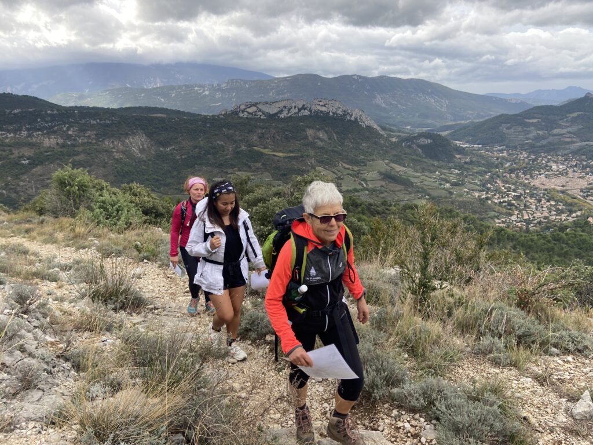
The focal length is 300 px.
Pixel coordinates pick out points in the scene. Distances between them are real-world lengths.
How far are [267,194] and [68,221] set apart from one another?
302 inches

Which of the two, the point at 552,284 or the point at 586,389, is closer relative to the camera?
the point at 586,389

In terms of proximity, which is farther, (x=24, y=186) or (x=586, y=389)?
(x=24, y=186)

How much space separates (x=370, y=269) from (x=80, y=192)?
37.7 ft

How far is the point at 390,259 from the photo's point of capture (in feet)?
18.6

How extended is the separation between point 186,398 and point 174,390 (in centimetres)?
14

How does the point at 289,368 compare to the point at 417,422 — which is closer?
the point at 417,422

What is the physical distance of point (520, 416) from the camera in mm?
2199

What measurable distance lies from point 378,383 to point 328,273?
48.1 inches

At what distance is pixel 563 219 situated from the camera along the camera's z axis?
6769 centimetres

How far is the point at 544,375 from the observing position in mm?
2721

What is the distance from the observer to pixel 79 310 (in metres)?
3.10

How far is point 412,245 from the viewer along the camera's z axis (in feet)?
17.6

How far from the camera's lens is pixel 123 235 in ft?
25.0

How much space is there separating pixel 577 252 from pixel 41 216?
127 feet

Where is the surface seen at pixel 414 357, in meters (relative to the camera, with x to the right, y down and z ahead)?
(1.15, 1.31, 2.97)

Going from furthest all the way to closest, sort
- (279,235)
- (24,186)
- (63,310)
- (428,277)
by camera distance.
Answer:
(24,186)
(428,277)
(63,310)
(279,235)

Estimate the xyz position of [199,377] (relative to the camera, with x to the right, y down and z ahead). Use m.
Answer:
(-0.68, 1.09, 2.15)

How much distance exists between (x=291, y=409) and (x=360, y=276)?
264cm

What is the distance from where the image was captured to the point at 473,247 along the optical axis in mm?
5551

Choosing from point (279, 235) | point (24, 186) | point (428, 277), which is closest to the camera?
point (279, 235)

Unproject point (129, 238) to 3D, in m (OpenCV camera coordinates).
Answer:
(-4.03, 0.38, 7.35)

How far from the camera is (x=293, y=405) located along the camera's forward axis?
86.4 inches
